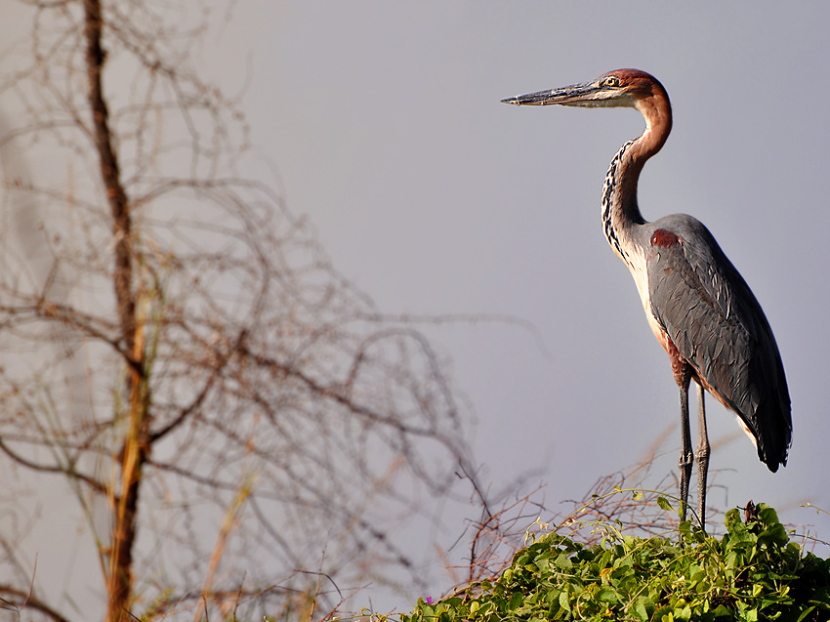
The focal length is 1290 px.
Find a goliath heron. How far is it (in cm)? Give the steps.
Location: (686, 287)
Edge pixels: (597, 80), (768, 467)
Size in the image = √((768 − 597)² + (467 − 80)²) = 423 px
True size ≈ 101.0 cm
Depth = focal length × true size / size in the image = 1290 × 101.0 / 423 = 308.0 cm
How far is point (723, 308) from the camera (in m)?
3.06
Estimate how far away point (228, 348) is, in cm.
406.9
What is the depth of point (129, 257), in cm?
414.8
